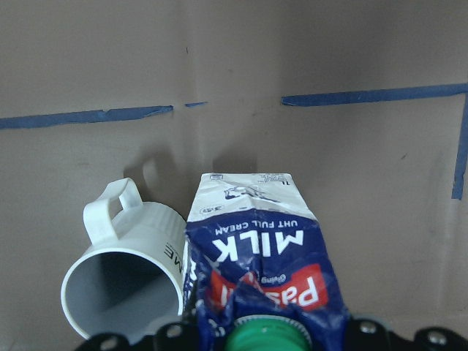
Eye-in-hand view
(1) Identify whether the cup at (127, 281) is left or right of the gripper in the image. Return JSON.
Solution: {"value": "left"}
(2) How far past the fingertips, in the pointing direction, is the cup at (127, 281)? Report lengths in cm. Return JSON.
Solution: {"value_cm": 13.6}
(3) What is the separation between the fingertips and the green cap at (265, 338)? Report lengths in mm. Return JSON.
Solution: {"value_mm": 43}
